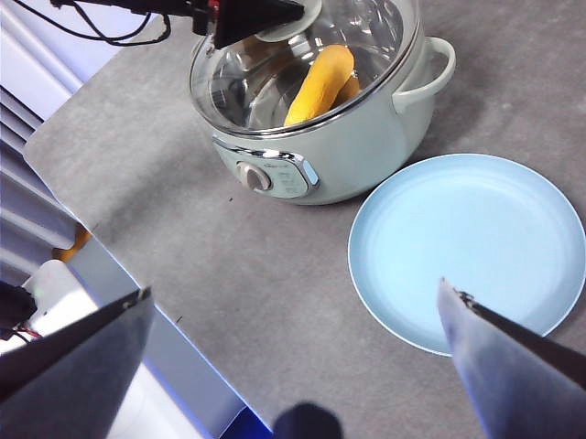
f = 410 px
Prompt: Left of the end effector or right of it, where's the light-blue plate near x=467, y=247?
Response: right

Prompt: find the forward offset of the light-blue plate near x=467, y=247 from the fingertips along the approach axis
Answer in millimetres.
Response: 236

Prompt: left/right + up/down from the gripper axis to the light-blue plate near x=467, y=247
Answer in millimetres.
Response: right 157 and down 93

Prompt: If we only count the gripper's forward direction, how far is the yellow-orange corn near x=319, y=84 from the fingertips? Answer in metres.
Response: 0.351

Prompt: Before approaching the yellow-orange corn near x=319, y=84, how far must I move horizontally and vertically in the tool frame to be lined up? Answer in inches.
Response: right 0.8 and up 1.8

